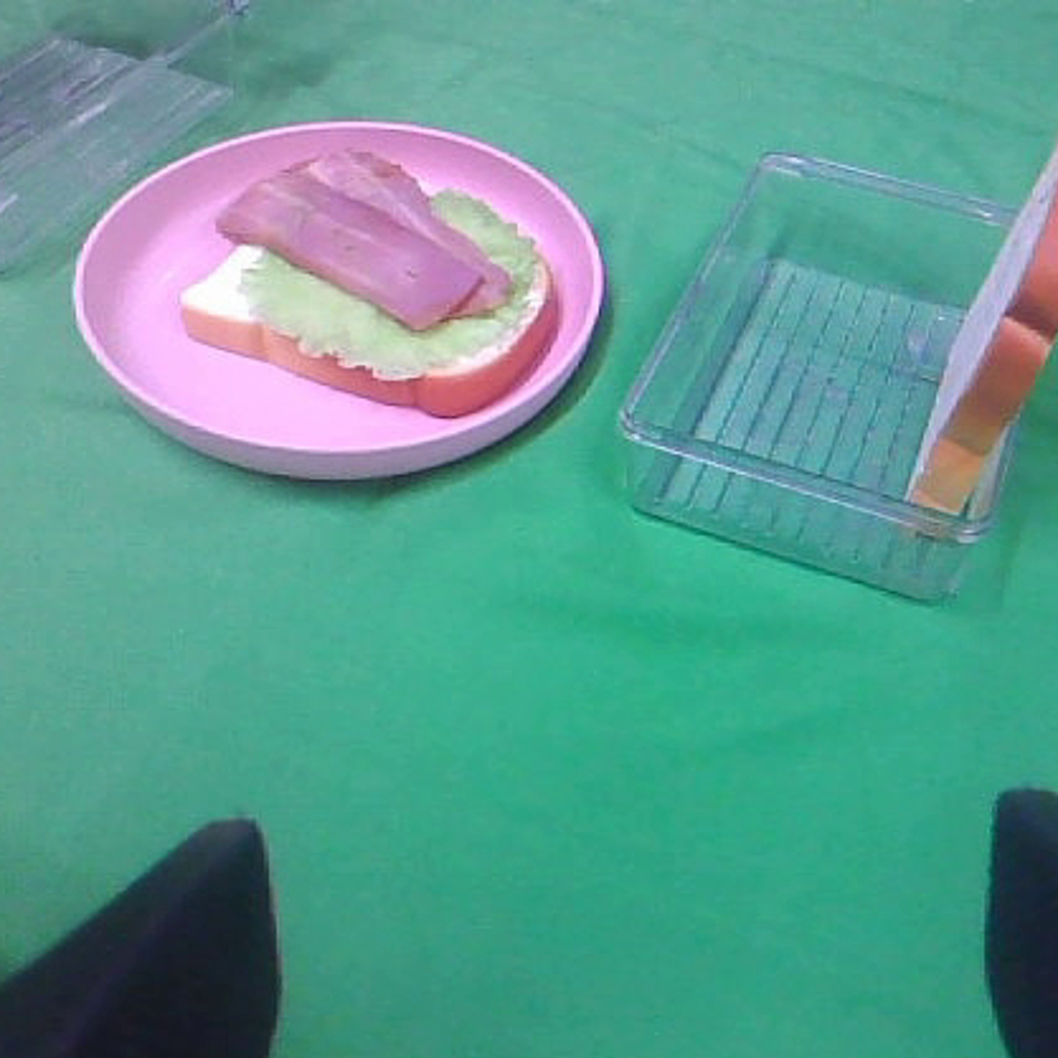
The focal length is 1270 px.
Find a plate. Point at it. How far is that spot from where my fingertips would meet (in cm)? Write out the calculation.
Where the fingertips would meet: pixel (615, 892), depth ~ 12.0 cm
Plate: pixel (244, 412), depth ~ 48.8 cm
Ahead = object depth - fingertip depth = 48.8 - 12.0 = 36.8 cm
Right of the fingertips ~ -14.2 cm
Down from the fingertips ~ -8.9 cm
Total distance = sqrt(ahead**2 + right**2 + down**2) = sqrt(36.8**2 + (-14.2)**2 + (-8.9)**2) = 40.4 cm
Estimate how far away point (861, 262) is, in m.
0.572
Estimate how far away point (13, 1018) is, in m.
0.083
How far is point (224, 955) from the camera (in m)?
0.105
